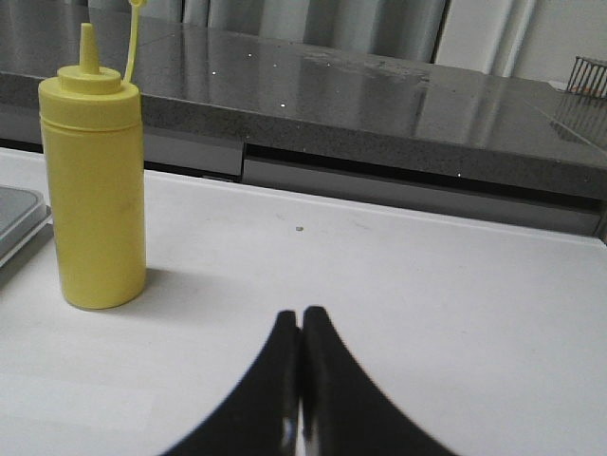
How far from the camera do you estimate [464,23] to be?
1050 millimetres

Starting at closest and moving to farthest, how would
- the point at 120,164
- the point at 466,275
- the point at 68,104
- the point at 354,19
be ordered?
the point at 68,104
the point at 120,164
the point at 466,275
the point at 354,19

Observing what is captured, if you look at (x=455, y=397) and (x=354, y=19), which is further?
(x=354, y=19)

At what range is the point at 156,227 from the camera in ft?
1.558

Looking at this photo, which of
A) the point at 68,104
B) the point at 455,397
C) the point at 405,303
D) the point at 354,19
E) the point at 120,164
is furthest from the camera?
the point at 354,19

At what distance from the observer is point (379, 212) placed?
22.65 inches

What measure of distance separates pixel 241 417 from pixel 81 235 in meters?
0.290

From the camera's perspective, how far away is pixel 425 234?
542 mm

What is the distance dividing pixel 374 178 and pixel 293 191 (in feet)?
0.341

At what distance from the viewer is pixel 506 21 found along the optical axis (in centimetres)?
102.7

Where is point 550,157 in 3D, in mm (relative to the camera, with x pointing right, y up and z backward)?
(291, 70, -549)

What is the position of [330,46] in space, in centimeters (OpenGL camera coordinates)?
(7.3, 41.8, -114.7)

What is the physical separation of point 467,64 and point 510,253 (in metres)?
0.696

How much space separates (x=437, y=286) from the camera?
1.481 ft

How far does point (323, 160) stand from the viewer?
0.599 meters

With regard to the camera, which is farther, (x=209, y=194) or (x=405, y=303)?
(x=209, y=194)

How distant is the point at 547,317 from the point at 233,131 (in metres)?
0.381

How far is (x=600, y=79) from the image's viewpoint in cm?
94.1

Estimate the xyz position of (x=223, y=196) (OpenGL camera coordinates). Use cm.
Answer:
(-9.2, 2.5, -55.6)

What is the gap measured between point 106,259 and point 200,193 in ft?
0.739

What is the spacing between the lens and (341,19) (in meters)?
1.112

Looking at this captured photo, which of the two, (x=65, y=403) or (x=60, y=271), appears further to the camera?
(x=60, y=271)

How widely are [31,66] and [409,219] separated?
19.49 inches
